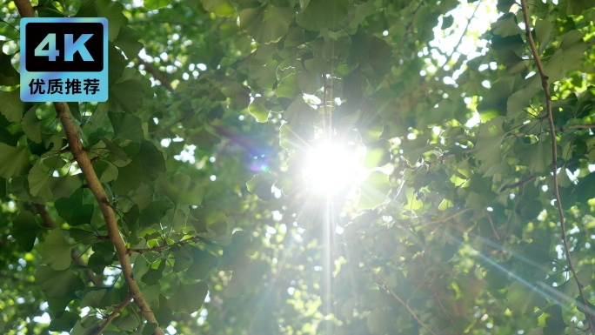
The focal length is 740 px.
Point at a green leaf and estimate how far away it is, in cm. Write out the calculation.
Pixel: (266, 22)
Opposite edges: (240, 23), (291, 20)
Span in pixels = √((291 - 240)² + (23 - 20)²) = 51 px
Actual span ≈ 6.7 cm
Depth = focal length · actual span / span in pixels = 740 · 6.7 / 51 = 97.2 cm
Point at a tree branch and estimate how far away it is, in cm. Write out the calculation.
Pixel: (165, 245)
Opposite edges: (127, 252), (207, 241)
Span in pixels = √((207 - 127)² + (252 - 241)²) = 81 px
Actual span ≈ 11.2 cm
Depth = focal length · actual span / span in pixels = 740 · 11.2 / 81 = 102.3 cm
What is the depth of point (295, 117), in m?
1.061
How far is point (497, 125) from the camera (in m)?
1.074
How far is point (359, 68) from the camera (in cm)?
103.8
